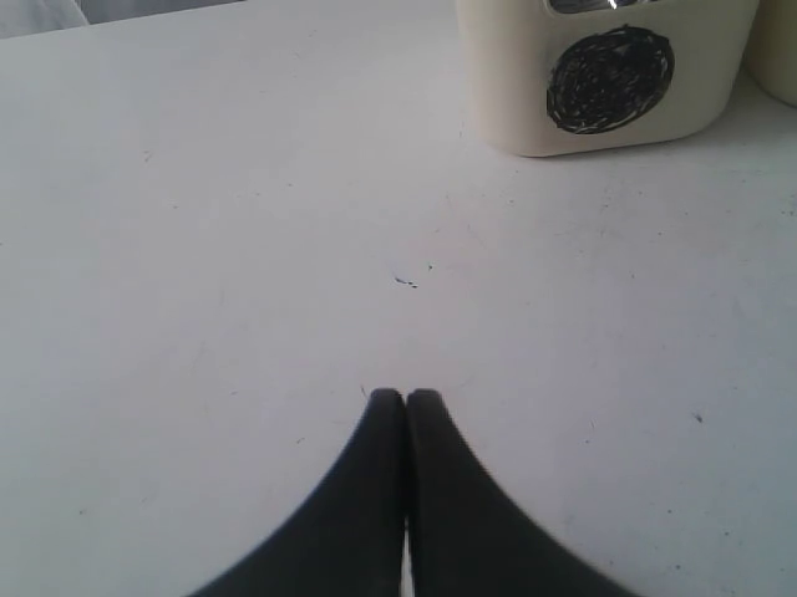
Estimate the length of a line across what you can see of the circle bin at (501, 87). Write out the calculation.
True span ≈ 14.4 cm
Opposite edges: (473, 78), (735, 78)
Span in the image = 735 - 473 = 262 px
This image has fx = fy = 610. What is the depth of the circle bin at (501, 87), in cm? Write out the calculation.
Distance from the camera = focal length * true span / span in the image = 610 * 14.4 / 262 = 33.5 cm
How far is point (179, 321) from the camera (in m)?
0.324
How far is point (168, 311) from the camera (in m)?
0.331
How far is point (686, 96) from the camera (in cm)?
33.9
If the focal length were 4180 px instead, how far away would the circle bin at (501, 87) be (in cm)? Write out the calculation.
Distance from the camera = focal length * true span / span in the image = 4180 * 14.4 / 262 = 229.7 cm
